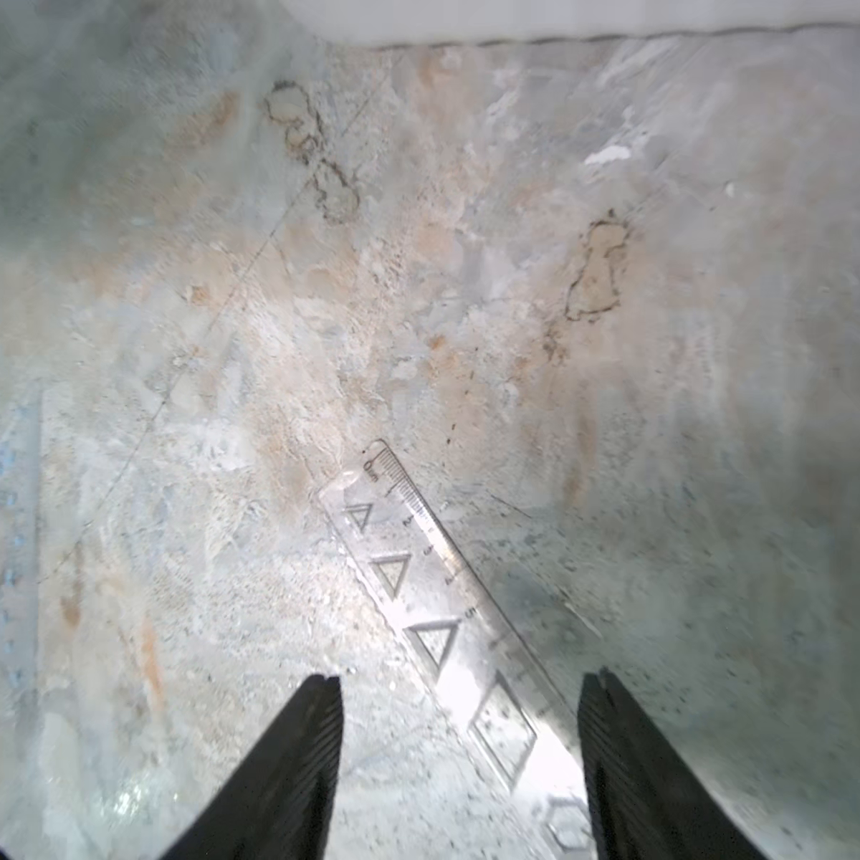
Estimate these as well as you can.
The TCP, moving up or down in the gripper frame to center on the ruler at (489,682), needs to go 3.2 cm down.
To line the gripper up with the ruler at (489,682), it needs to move 1.0 cm right.
